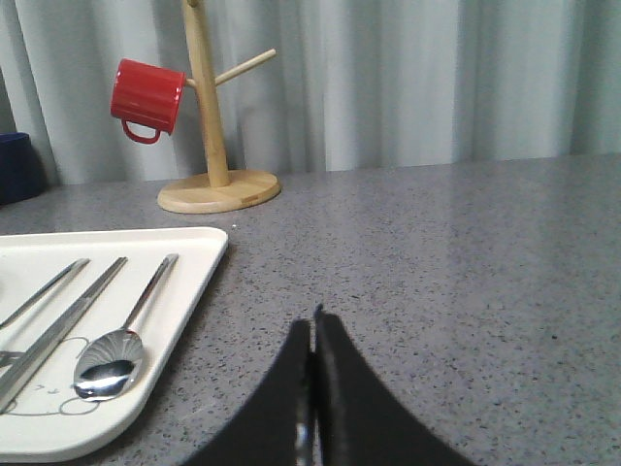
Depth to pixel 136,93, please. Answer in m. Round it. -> roughly 0.50 m
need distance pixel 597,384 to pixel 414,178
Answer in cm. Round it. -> roughly 39 cm
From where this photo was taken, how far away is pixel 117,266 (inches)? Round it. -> roughly 16 in
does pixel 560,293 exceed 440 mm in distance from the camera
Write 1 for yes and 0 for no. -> 0
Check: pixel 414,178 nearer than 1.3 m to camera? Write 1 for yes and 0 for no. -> 1
